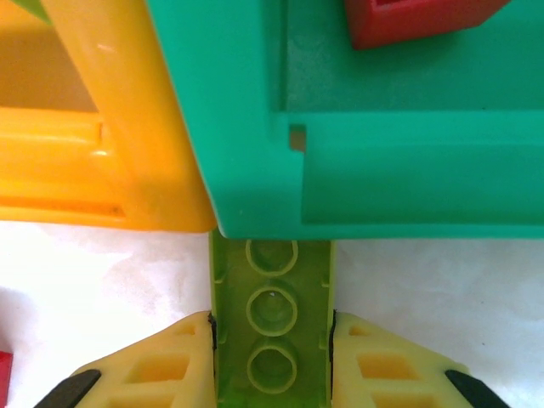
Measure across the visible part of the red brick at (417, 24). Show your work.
Actual size ~ 3.1 cm
Edge pixels: (348, 24), (479, 24)
Size in pixels = 479 - 348 = 131 px
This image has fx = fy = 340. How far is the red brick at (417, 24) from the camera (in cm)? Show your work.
Depth = focal length * actual size / size in pixels = 340 * 3.1 / 131 = 8.0 cm
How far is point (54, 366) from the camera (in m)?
0.106
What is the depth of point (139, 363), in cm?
6.5
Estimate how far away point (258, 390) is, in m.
0.088
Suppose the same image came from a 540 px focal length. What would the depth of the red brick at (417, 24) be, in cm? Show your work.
Depth = focal length * actual size / size in pixels = 540 * 3.1 / 131 = 12.8 cm
